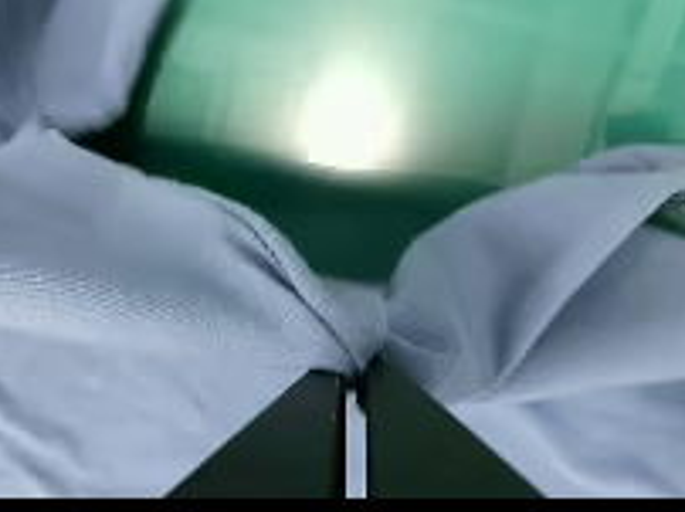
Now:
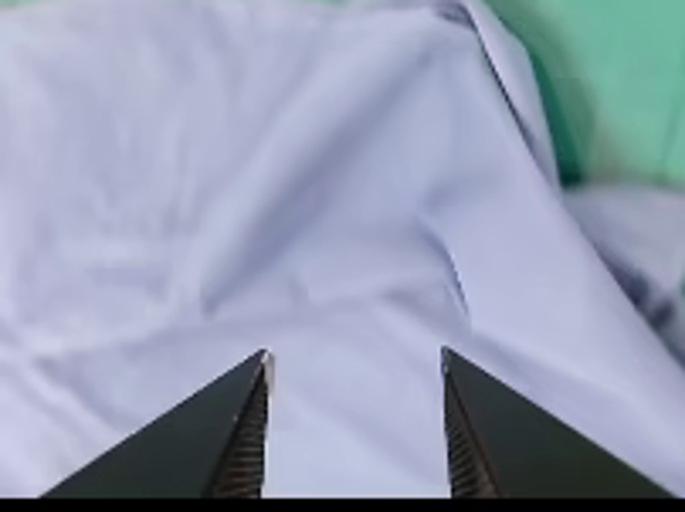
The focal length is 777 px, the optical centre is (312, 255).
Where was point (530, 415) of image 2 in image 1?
on the gripper
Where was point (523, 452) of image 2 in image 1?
on the gripper
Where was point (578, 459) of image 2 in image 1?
on the gripper
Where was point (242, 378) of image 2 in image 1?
on the gripper
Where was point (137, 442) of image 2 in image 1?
on the gripper
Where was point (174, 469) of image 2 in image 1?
on the gripper
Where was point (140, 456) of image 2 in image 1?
on the gripper
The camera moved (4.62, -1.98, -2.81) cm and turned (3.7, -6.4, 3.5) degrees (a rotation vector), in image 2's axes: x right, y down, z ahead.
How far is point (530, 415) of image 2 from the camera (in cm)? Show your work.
Same point in image 1: it moves with the camera, so can't triangulate
Depth by eye ~ 13.4 cm
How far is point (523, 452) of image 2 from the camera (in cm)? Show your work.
Same point in image 1: it moves with the camera, so can't triangulate
Depth by eye ~ 12.1 cm
